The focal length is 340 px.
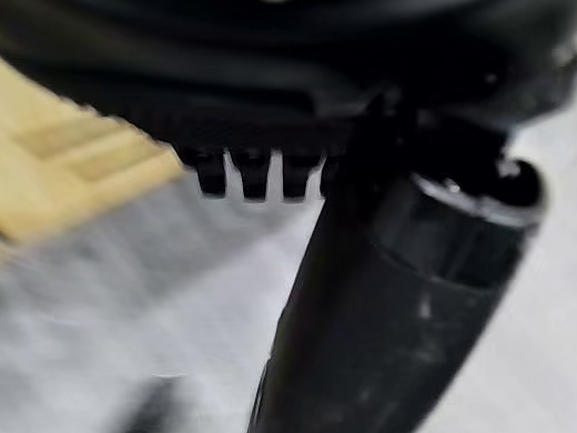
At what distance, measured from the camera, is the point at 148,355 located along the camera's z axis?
58.8 cm

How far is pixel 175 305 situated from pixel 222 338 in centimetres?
11.0

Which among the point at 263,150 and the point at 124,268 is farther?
the point at 124,268

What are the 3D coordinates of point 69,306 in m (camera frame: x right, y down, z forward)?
(-0.387, 0.161, 0.581)

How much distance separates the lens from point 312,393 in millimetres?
68

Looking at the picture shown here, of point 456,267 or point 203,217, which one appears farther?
point 203,217

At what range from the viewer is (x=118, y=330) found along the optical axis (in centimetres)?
59.0

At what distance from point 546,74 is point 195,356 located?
66.2 cm

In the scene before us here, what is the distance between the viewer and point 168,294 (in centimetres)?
64.2

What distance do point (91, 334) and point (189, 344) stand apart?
0.168m

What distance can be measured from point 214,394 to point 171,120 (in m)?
0.643

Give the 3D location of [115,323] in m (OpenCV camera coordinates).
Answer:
(-0.312, 0.195, 0.593)

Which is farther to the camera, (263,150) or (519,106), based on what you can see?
(263,150)

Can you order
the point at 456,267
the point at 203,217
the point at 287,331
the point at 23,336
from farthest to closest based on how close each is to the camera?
the point at 203,217, the point at 23,336, the point at 287,331, the point at 456,267

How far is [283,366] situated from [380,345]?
0.024 m

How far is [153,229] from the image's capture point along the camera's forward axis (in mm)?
685

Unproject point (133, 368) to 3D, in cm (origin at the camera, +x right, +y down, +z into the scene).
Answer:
(-27.2, 26.8, 57.3)

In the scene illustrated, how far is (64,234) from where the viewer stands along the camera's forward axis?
624 mm

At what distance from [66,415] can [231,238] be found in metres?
0.421

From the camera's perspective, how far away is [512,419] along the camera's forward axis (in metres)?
0.776

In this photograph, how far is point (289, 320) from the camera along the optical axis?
2.79 inches

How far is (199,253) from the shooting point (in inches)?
27.46

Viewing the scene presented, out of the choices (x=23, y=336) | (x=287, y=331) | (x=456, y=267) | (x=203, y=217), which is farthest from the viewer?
(x=203, y=217)
